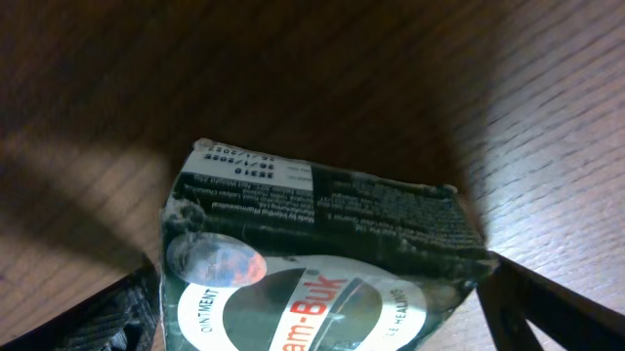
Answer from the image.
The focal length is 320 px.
Operator: Is 3 inches more than the distance from the fingertips to the small dark green Zam-Buk pack at (326,258)?
Options: Yes | No
Robot: Yes
